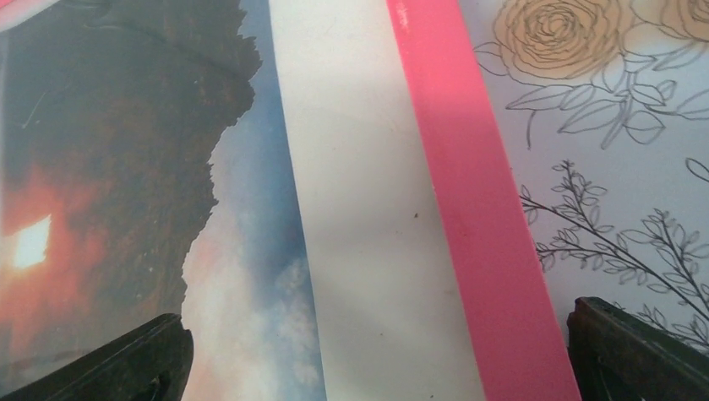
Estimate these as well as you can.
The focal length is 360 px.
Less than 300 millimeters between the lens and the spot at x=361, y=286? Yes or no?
Yes
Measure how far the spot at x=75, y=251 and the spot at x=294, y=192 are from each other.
About 13.1 centimeters
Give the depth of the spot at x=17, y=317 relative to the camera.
About 18.4 centimeters
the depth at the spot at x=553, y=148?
About 10.4 centimeters
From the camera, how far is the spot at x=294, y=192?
About 14.2 centimeters
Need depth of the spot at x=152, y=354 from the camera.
About 8.2 centimeters
